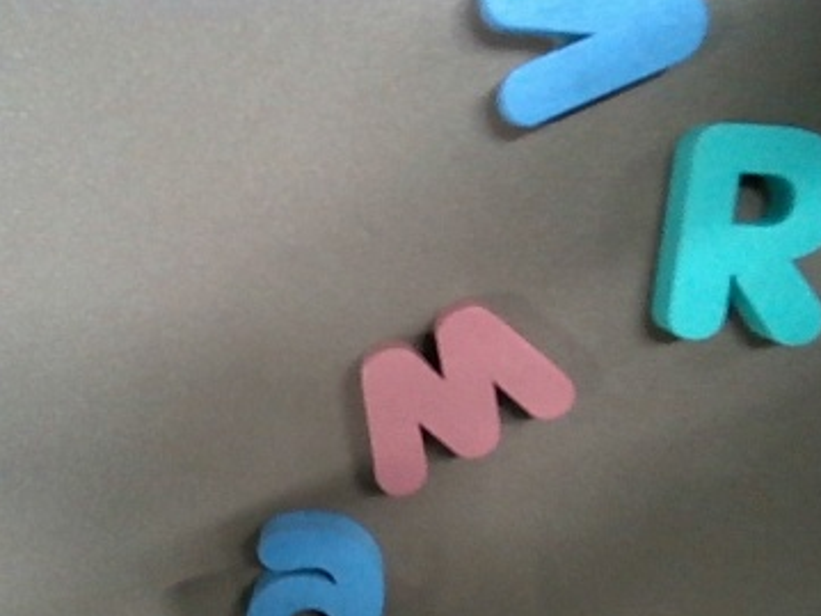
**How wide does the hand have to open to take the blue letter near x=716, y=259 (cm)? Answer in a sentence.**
I'd say 2.4 centimetres.

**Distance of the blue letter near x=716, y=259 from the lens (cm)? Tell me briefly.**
Looks like 13.9 centimetres.

